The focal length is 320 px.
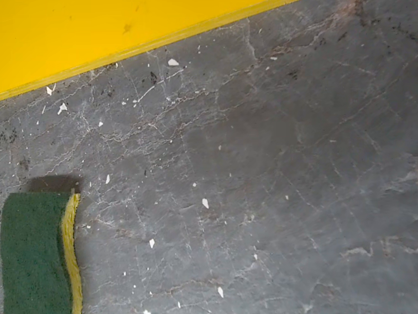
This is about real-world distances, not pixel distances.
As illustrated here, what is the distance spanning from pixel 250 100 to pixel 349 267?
115 millimetres

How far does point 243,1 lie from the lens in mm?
229

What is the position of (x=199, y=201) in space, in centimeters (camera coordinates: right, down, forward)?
(-0.8, 3.0, 23.1)

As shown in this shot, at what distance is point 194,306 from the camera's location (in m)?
0.222

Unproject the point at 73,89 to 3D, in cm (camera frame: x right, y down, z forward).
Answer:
(-12.3, -5.8, 27.6)

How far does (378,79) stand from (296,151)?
0.061 m

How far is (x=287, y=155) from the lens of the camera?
0.719ft

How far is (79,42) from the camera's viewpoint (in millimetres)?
266

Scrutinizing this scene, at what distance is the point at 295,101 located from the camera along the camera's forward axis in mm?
222

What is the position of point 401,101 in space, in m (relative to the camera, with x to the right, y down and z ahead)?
(0.110, -0.030, 0.206)

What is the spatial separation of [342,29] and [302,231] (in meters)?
0.123

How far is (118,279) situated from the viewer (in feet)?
0.789

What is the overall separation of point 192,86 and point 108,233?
0.126 m

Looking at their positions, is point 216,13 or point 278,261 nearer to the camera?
point 278,261

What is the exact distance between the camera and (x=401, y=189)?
0.200 meters

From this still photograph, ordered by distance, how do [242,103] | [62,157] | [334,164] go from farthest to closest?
[62,157], [242,103], [334,164]

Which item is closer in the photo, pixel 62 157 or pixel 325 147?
pixel 325 147

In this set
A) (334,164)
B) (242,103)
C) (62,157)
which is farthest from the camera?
(62,157)

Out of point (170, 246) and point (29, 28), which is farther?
point (29, 28)

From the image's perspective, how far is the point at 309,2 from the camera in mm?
228

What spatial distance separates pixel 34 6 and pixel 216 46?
0.184 metres

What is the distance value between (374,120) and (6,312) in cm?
30.0

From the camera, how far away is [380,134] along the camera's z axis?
0.206m
